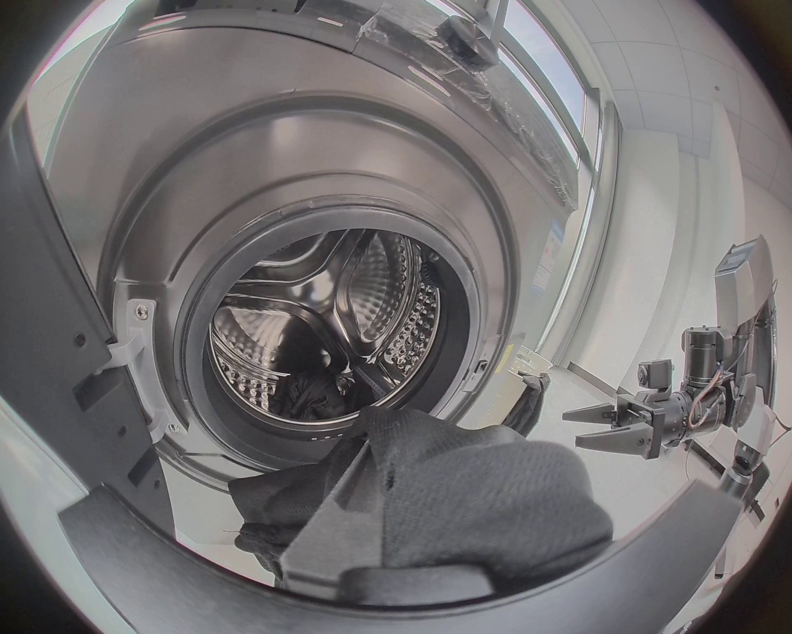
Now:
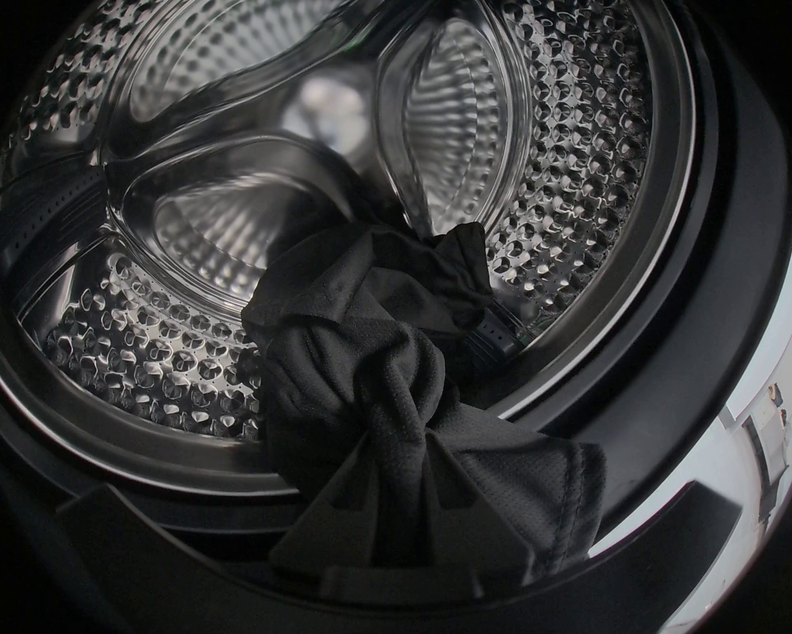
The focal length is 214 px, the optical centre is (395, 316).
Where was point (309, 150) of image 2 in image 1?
[303, 308]
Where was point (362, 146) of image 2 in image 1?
[326, 307]
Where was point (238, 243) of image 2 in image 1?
[259, 340]
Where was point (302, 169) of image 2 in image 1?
[299, 313]
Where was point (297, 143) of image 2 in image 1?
[299, 305]
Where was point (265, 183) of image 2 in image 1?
[282, 315]
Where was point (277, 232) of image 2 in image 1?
[281, 338]
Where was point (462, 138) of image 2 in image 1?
[376, 295]
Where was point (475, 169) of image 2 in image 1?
[383, 309]
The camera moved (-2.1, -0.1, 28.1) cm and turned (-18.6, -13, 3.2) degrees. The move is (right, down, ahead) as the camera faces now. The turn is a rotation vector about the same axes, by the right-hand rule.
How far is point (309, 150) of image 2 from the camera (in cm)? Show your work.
Same point in image 1: (303, 308)
Lens distortion: too large to triangulate
Estimated depth ≈ 16.0 cm
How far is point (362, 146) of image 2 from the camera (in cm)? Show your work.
Same point in image 1: (326, 307)
Lens distortion: too large to triangulate
Estimated depth ≈ 16.9 cm
